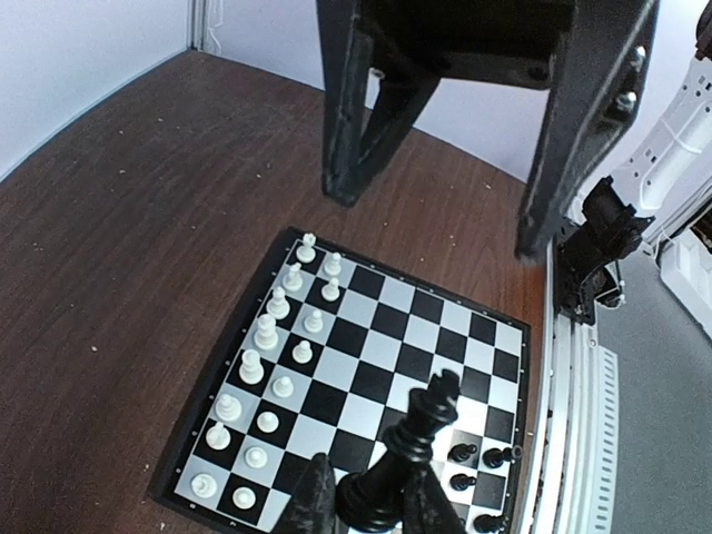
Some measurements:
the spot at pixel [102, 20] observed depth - 37.2 cm
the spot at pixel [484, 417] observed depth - 31.2 cm
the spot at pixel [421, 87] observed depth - 13.7 cm
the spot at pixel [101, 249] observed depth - 31.5 cm
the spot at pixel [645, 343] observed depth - 45.1 cm
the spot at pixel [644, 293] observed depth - 51.8 cm
